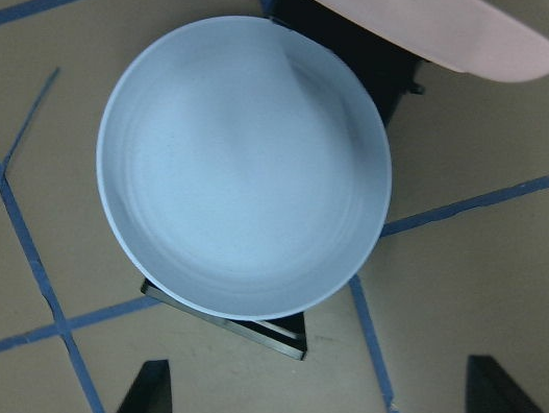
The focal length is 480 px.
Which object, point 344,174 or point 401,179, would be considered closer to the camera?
point 344,174

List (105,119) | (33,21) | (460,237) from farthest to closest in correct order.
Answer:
1. (460,237)
2. (33,21)
3. (105,119)

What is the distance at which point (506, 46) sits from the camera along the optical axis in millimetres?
195

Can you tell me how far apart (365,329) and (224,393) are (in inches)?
5.18

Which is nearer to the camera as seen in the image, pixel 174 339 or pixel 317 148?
pixel 317 148

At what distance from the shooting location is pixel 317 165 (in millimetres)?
362

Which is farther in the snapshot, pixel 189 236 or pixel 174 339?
pixel 174 339

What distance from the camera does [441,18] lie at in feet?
0.603

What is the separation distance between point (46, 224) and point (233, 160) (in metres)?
0.159

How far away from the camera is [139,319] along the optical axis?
1.310ft

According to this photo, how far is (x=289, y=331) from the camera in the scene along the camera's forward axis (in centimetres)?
33.8

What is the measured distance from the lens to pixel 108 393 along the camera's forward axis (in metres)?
0.411

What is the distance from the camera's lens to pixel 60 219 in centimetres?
38.0

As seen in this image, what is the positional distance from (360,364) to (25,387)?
28.3cm

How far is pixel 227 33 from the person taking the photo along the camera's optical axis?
0.328 meters

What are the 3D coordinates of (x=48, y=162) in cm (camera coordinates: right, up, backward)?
(-17.4, 3.4, -37.1)

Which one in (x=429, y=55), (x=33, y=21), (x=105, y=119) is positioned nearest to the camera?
(x=429, y=55)

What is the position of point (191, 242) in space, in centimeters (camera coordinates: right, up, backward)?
(-6.2, -2.7, -35.8)

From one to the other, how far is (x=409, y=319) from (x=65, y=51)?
1.132ft

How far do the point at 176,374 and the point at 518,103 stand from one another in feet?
1.160

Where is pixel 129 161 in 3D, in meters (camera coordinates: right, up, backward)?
(-0.102, 0.032, -0.341)

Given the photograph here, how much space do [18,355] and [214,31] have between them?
1.001 feet

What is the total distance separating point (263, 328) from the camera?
33.7 cm
